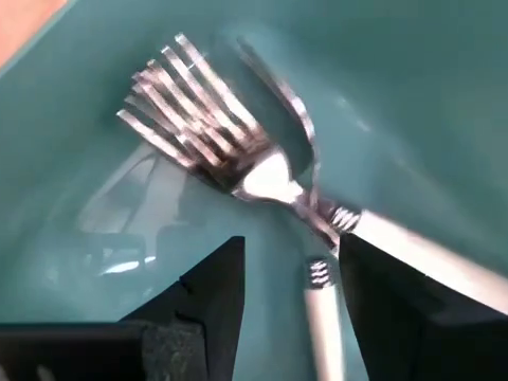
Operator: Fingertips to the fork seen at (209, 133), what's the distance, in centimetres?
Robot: Around 4.8 cm.
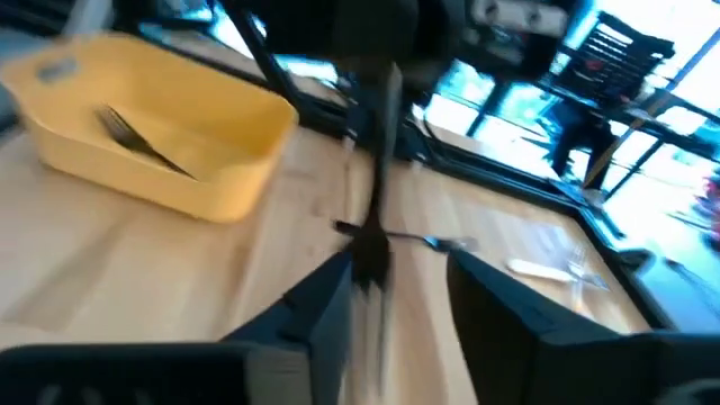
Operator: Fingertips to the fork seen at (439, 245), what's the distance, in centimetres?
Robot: Around 33.1 cm.
